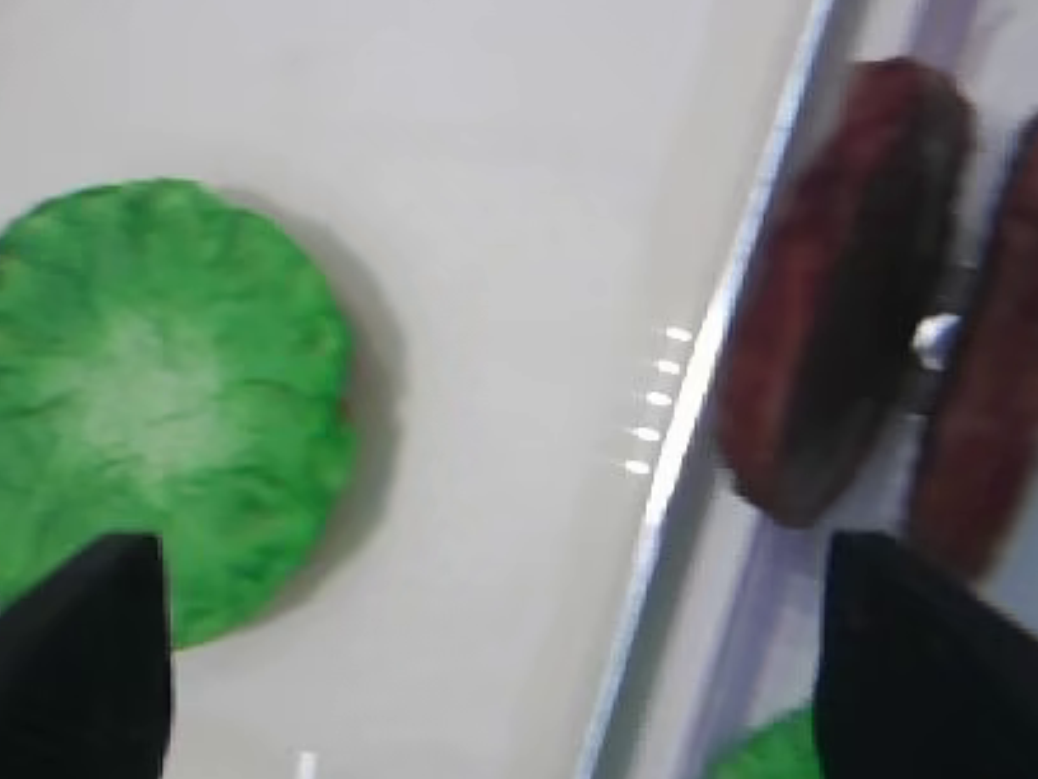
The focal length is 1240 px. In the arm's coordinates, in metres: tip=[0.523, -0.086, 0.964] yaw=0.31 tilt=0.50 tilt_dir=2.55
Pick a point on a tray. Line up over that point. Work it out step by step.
Tray: at (479, 34)
Where the gripper would land: (733, 468)
Offset right in the image ≈ -0.063 m
Offset up in the image ≈ 0.108 m
Image right, in the arm's axes = (cos(yaw), sin(yaw)) = (cos(0.31), sin(0.31)) = (0.952, 0.305)
Image up, in the arm's axes = (-sin(yaw), cos(yaw)) = (-0.305, 0.952)
Move = offset right × image right + offset up × image up = -0.063 × (0.952, 0.305) + 0.108 × (-0.305, 0.952) = (-0.093, 0.084) m
Target = tip + move = (0.523, -0.086) + (-0.093, 0.084) = (0.430, -0.002) m
Length of the move = √((-0.093)² + 0.084²) = 0.125 m
Already lined up (within 0.02 m)? 0.125 ≥ 0.02, so no
